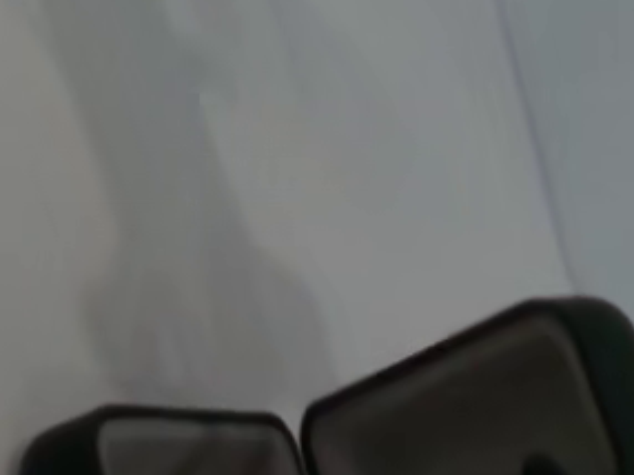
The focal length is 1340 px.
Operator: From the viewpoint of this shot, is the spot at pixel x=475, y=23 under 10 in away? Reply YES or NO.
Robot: NO.
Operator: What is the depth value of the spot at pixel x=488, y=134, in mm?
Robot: Maybe 528 mm.
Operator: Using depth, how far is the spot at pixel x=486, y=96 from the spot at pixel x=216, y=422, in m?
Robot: My estimate is 0.351 m.
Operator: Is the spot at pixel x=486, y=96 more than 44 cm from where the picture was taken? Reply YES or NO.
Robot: YES.
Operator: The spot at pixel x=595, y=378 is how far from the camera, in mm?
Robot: 196 mm.
